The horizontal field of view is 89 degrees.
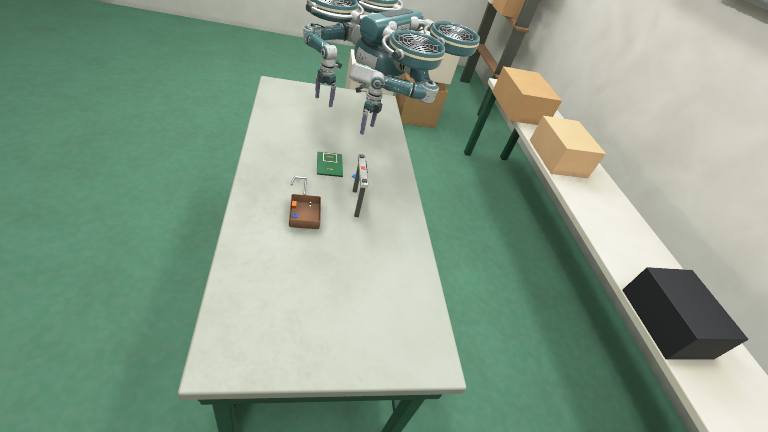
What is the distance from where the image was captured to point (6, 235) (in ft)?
7.290

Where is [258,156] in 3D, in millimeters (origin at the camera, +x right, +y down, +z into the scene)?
(-621, -295, 1938)

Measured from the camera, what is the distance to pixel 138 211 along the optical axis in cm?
253.8

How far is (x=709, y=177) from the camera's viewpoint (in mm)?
2263

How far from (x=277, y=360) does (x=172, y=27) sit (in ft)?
15.258

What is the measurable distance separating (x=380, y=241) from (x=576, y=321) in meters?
1.749

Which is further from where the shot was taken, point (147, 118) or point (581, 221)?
point (147, 118)

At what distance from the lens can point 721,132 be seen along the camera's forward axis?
7.277ft

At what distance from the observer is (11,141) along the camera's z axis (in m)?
2.732

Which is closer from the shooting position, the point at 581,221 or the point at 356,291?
the point at 356,291

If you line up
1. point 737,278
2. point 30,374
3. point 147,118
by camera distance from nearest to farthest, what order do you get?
point 30,374, point 737,278, point 147,118

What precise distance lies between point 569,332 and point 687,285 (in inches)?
38.49

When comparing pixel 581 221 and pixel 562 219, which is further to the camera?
pixel 562 219

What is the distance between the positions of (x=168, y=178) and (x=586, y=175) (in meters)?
2.874

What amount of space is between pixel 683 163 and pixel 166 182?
3.413 meters

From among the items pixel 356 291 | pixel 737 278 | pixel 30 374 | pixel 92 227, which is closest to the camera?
pixel 356 291

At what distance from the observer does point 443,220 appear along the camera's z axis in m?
3.113

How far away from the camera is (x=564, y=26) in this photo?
12.038ft

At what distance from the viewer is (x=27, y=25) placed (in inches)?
151.46

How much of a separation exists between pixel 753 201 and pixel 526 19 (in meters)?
2.609

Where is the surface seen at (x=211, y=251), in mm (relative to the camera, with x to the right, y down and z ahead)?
(-1076, 221, 2440)

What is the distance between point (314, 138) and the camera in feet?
7.044

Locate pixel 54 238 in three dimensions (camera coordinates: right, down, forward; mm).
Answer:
(-1914, 131, 2273)
